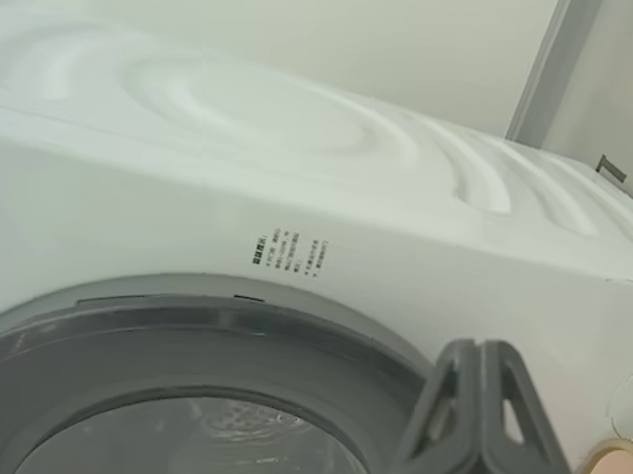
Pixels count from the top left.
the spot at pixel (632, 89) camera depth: 85.6 centimetres.
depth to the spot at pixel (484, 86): 100.2 centimetres.
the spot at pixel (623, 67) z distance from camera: 89.5 centimetres.
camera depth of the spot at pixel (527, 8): 97.0 centimetres.
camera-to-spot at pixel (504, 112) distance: 101.4 centimetres.
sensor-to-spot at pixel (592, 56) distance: 100.0 centimetres.
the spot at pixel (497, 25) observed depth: 97.8 centimetres.
